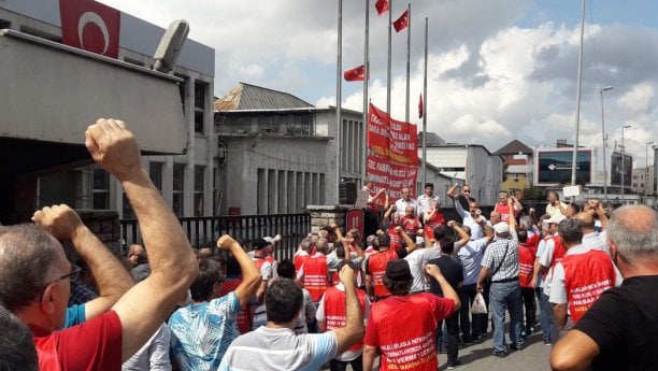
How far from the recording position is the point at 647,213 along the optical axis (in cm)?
278

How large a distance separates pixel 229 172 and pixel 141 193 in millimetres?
20388

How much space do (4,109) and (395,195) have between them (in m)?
12.3

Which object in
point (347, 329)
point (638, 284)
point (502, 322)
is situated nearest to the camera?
point (638, 284)

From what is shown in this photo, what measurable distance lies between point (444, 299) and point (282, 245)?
709cm

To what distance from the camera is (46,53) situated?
4629 mm

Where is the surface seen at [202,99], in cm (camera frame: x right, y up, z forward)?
(-403, 275, 1974)

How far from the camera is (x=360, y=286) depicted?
9.25 m

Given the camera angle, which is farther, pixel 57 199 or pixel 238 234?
pixel 57 199

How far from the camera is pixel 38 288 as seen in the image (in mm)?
1859

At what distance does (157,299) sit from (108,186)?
14.8 metres

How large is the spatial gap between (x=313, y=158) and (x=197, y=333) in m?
22.9

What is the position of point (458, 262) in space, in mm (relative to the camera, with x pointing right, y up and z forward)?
(1724, -1029, 8177)

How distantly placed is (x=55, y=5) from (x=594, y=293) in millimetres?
12270

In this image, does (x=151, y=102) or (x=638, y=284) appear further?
(x=151, y=102)

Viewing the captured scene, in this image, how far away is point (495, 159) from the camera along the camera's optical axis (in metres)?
71.1

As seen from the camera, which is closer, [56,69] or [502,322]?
[56,69]

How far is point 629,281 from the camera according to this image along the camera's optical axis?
257 cm

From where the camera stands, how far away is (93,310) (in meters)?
2.43

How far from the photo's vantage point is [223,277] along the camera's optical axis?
4557mm

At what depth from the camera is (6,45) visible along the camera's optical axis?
4.36m

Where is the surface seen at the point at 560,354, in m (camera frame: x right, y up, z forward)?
(0.88, -0.64, 2.33)

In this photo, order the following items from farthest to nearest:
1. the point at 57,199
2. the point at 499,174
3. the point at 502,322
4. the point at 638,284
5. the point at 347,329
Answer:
the point at 499,174 > the point at 57,199 > the point at 502,322 > the point at 347,329 > the point at 638,284
